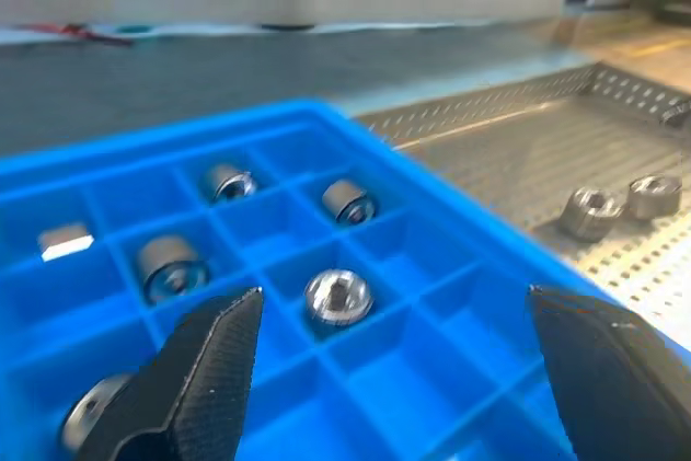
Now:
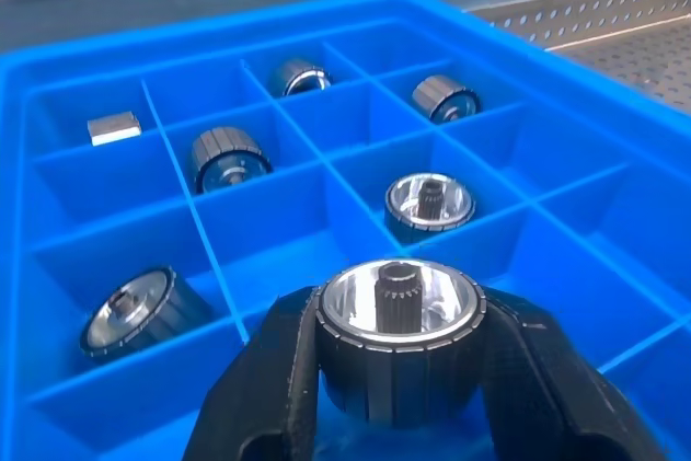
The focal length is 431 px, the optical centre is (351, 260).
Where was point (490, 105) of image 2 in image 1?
[384, 207]
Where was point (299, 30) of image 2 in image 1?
[225, 138]
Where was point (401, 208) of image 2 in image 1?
[315, 306]
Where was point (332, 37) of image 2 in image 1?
[253, 144]
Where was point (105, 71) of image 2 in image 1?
[50, 184]
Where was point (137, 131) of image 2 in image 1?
[87, 241]
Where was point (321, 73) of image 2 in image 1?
[246, 176]
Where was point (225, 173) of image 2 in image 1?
[168, 278]
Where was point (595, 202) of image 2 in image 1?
[459, 290]
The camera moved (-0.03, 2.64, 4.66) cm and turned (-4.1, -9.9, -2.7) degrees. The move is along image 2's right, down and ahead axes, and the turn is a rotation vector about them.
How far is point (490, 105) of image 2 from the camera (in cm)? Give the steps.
Same point in image 1: (384, 207)
Lens distortion: small
Without the rotation = (384, 207) rotated by (4.1, 9.9, 2.7) degrees = (465, 177)
Parallax in y = 177 - 105 = 72 px
Pixels from centre = 177 - 260 = -83 px
Depth = (focal length · move down - pixels from centre · move ahead) / parallax = (431 · 2.64 - (-83) · 4.66) / 72 = (1137.84 - (-386.78)) / 72 = 1524.62 / 72 = 21.2 cm
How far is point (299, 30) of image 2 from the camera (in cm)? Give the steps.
Same point in image 1: (225, 138)
Lens distortion: small
Without the rotation = (225, 138) rotated by (4.1, 9.9, 2.7) degrees = (307, 105)
Parallax in y = 105 - 30 = 75 px
Pixels from centre = 105 - 260 = -155 px
Depth = (focal length · move down - pixels from centre · move ahead) / parallax = (431 · 2.64 - (-155) · 4.66) / 75 = (1137.84 - (-722.3)) / 75 = 1860.14 / 75 = 24.8 cm
